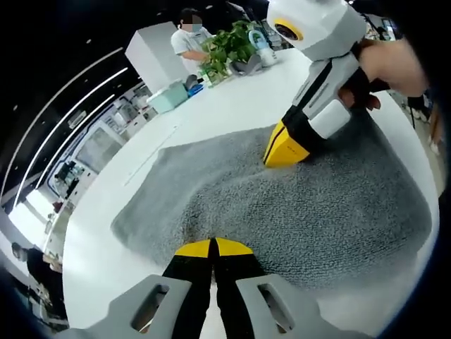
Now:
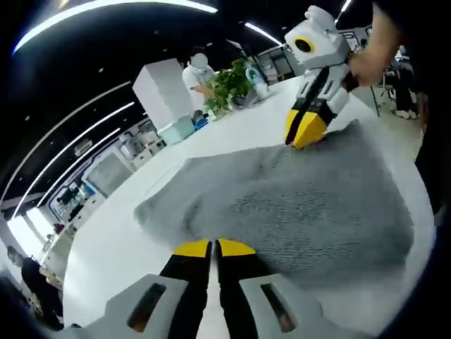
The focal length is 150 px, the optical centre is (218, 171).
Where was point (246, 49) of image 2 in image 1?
[249, 13]
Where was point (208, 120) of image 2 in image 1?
[203, 86]
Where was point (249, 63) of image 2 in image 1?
[252, 25]
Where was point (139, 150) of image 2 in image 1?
[134, 116]
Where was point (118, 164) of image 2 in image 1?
[108, 136]
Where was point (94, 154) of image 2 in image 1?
[88, 123]
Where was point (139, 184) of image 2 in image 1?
[124, 167]
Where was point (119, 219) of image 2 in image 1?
[102, 217]
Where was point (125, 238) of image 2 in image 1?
[106, 249]
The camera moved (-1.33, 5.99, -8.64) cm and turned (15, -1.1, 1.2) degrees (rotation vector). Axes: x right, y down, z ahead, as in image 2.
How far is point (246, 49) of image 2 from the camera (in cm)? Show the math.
Same point in image 1: (249, 13)
Lens distortion: too large to triangulate
Estimated depth ≈ 174.4 cm
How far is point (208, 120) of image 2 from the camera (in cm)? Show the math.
Same point in image 1: (203, 86)
Lens distortion: too large to triangulate
Estimated depth ≈ 101.1 cm
